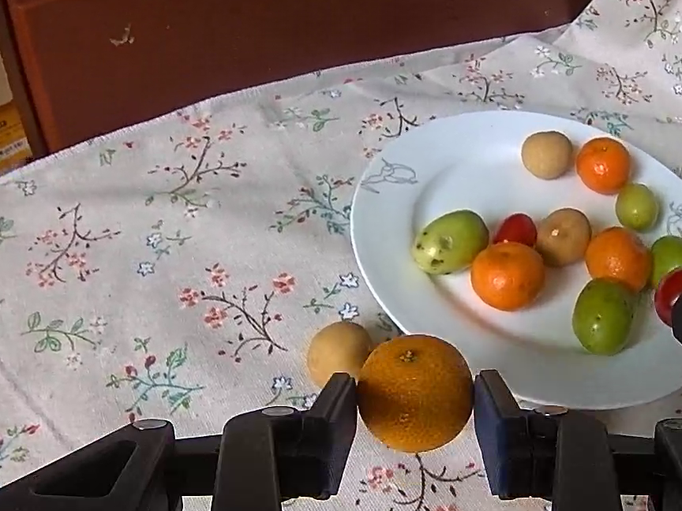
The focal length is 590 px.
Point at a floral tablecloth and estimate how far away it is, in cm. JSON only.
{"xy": [103, 268], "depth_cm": 26.5}
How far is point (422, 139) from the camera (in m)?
0.33
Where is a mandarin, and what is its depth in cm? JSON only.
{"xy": [415, 394], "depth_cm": 14.4}
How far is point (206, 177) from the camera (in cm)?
31.7
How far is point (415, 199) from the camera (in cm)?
30.6
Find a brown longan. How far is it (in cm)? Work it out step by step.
Position in the image: (338, 351)
Opposite edges: (306, 361), (371, 341)
Size in the image = √((371 − 306)² + (361 − 341)²) = 68 px
Real size ≈ 2.7 cm
Depth = focal length × real size ÷ size in the image = 590 × 2.7 ÷ 68 = 23.4 cm
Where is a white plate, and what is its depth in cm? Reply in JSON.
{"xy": [419, 205], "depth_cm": 30.5}
